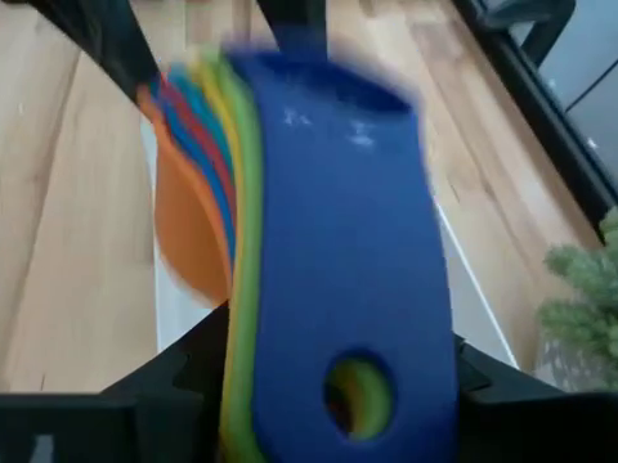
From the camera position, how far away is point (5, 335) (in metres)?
0.225

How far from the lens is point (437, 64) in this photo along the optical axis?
1.396 ft

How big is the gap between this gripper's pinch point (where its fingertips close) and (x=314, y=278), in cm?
4.6

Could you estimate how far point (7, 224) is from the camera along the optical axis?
0.859 ft

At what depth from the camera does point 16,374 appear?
215 millimetres

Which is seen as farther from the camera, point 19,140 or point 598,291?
point 19,140

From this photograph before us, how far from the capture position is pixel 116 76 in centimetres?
14.8

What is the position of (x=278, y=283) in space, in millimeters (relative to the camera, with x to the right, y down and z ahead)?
(-5, 8, 63)

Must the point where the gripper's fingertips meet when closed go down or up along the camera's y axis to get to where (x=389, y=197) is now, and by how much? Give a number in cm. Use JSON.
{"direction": "up", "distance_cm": 2.5}

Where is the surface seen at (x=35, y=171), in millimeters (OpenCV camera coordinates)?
(-201, -44, 289)

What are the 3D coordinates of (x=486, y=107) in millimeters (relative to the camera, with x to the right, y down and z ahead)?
(162, -114, 398)

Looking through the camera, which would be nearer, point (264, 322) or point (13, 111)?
point (264, 322)

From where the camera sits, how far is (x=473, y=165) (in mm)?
353

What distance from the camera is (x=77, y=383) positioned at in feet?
0.712

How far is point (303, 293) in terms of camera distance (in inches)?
2.51

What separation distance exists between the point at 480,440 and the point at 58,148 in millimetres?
340

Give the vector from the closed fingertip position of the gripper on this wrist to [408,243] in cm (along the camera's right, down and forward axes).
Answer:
(1.6, -1.7, -3.8)

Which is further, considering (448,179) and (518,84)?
(518,84)

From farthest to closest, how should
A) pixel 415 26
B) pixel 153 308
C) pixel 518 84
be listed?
pixel 415 26 > pixel 518 84 > pixel 153 308

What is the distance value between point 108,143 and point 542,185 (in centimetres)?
34.7

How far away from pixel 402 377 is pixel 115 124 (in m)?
0.331

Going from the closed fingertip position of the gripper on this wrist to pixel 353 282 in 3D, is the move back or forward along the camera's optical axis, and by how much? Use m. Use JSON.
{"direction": "back", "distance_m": 0.043}

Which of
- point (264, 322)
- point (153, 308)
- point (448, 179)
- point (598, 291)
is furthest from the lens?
point (448, 179)

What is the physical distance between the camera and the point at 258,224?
0.066m

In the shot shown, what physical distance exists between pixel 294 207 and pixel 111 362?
0.207 metres

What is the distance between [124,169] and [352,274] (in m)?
0.281
